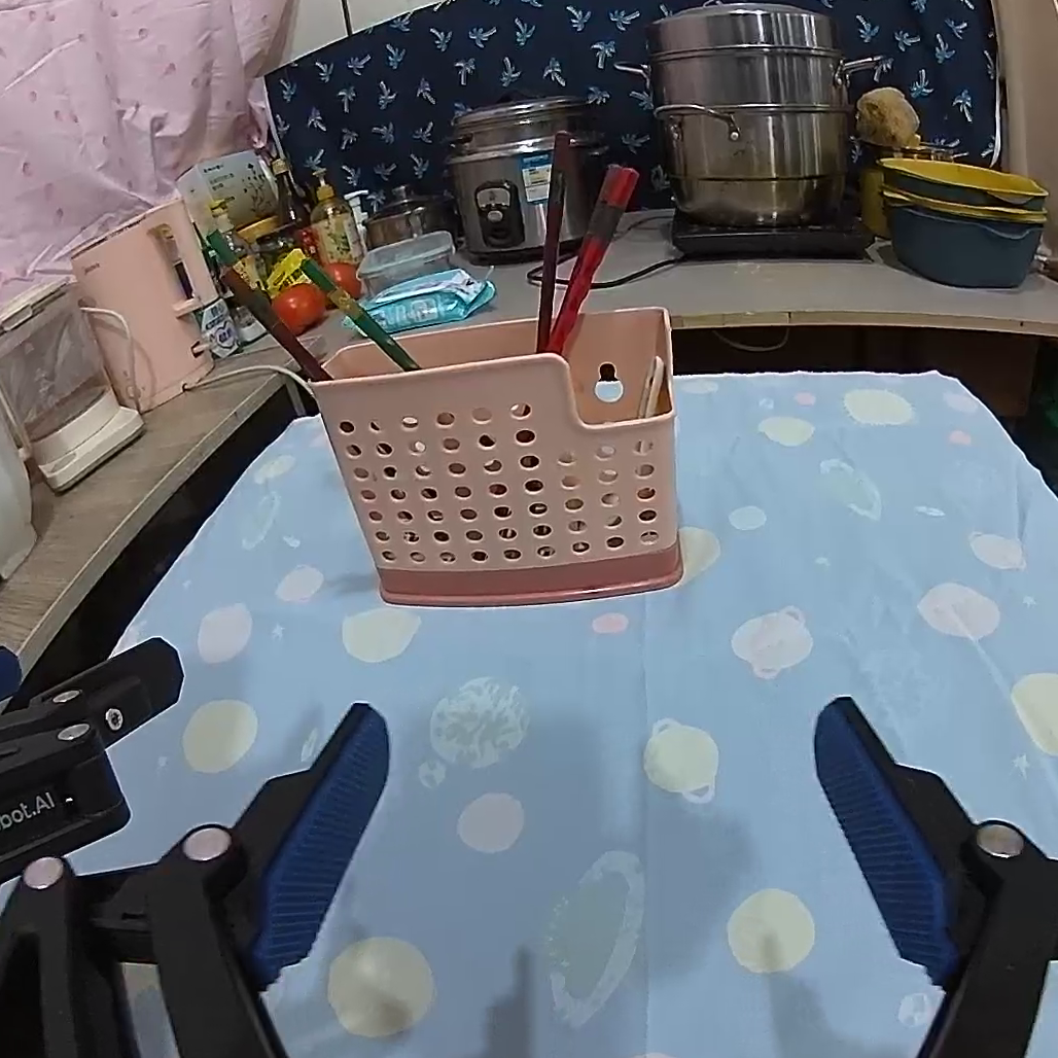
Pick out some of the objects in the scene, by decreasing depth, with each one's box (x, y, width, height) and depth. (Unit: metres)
- red tomato: [272, 281, 55, 52], 0.830 m
- rice cooker: [448, 97, 157, 163], 0.818 m
- wet wipes pack: [343, 269, 152, 67], 0.733 m
- yellow plastic basin: [882, 157, 167, 53], 0.700 m
- stainless steel steamer pot: [618, 3, 256, 224], 0.663 m
- blue plastic basin: [888, 205, 156, 84], 0.640 m
- pink plastic basket: [313, 309, 369, 296], 0.319 m
- red chopsticks: [545, 165, 94, 189], 0.276 m

